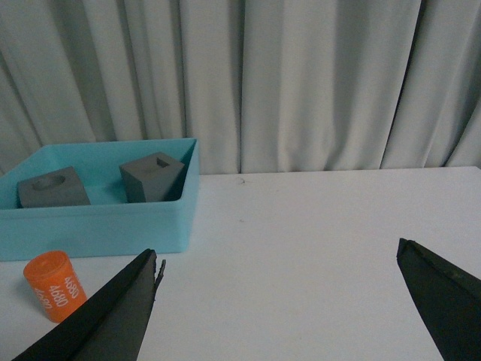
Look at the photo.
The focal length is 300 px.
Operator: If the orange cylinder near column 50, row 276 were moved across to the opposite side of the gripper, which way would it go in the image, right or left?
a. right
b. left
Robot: a.
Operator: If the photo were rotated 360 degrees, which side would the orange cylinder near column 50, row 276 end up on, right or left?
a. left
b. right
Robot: a.
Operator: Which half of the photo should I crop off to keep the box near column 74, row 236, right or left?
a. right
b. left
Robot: a.
